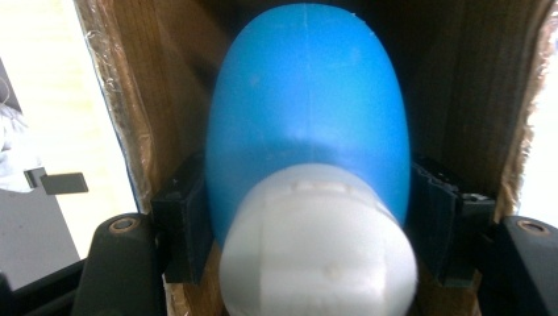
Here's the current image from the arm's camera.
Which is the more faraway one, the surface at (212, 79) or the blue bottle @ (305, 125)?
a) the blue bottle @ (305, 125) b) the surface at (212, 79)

b) the surface at (212, 79)

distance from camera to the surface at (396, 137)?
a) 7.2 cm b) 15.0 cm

a) 7.2 cm

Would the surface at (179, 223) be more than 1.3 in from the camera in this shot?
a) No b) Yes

b) Yes

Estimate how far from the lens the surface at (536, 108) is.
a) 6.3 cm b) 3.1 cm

a) 6.3 cm

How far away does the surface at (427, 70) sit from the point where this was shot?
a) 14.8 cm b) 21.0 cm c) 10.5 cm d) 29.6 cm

c) 10.5 cm

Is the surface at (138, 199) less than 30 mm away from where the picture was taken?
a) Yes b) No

b) No

